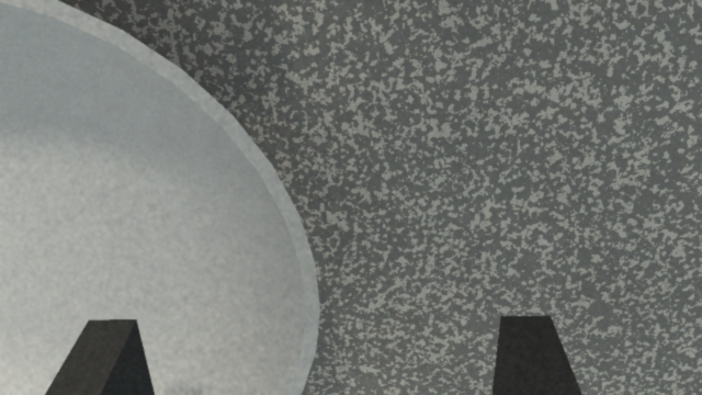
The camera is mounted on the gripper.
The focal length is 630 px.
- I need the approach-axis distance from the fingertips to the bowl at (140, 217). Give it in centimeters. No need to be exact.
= 3
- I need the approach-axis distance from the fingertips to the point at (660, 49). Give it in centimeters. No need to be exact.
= 4
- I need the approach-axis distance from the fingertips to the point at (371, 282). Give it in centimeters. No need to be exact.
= 3
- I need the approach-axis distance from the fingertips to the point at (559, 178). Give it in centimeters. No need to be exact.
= 4
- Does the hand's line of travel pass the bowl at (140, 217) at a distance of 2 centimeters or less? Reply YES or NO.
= NO
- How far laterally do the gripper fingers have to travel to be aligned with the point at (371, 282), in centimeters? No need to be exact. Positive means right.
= 1
